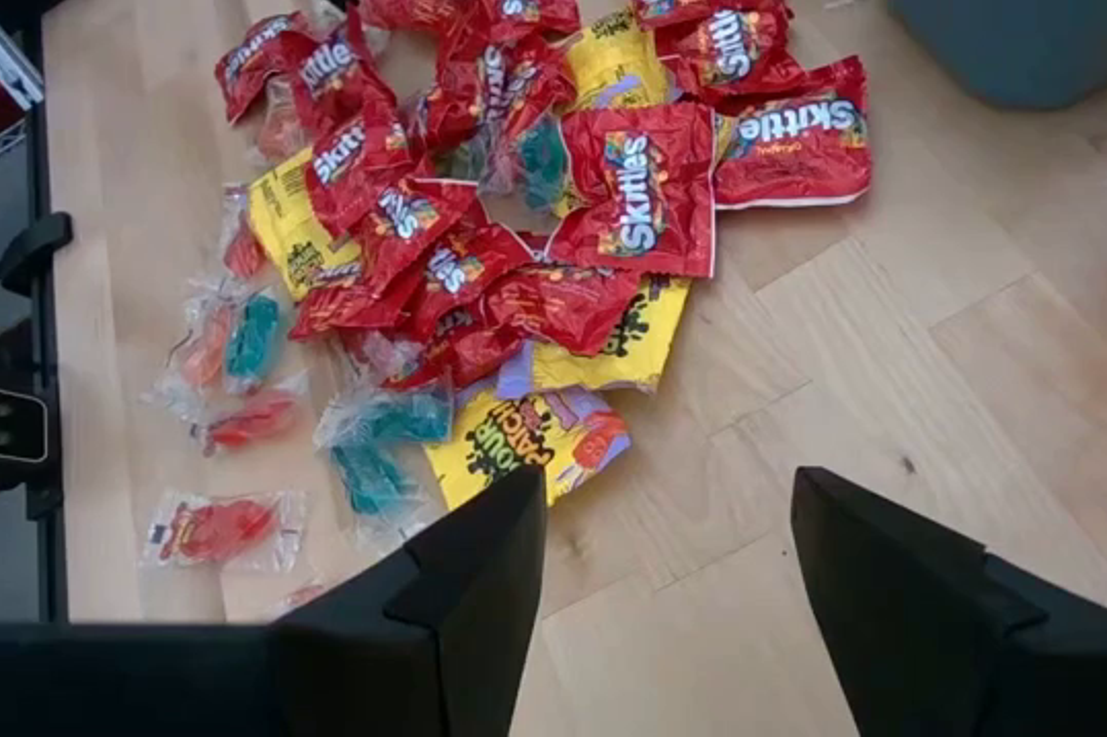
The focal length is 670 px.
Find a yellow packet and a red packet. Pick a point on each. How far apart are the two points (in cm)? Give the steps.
Yellow packet: at (551, 430), depth ≈ 27.1 cm
Red packet: at (637, 148), depth ≈ 29.7 cm
Offset across the image ≈ 12.8 cm
Depth offset = 29.7 - 27.1 = 2.6 cm
Distance = √(offset across the image² + depth offset²) = √(12.8² + 2.6²) = 13.1 cm
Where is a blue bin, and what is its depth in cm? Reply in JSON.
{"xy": [1034, 50], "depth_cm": 23.5}
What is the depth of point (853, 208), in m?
0.282
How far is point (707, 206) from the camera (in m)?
0.289
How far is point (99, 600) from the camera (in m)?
0.330
